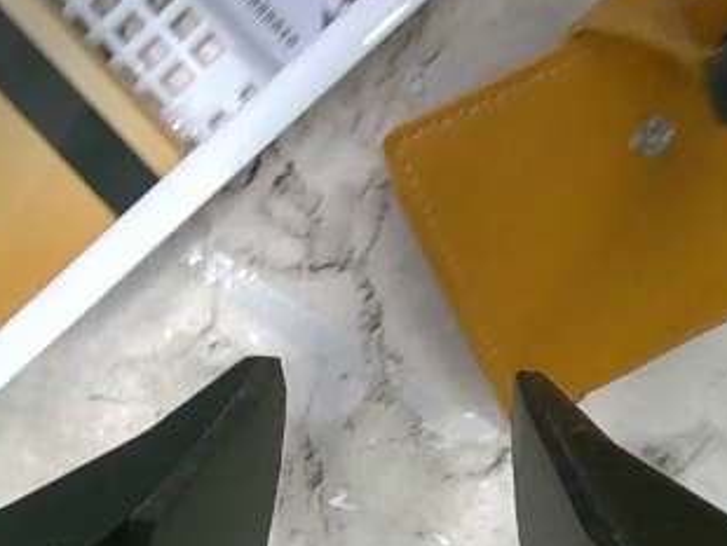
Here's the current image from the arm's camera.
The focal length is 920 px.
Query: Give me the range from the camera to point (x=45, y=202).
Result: About 198 mm.
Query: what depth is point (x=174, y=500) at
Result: About 90 mm.
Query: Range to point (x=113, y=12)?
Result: About 207 mm.
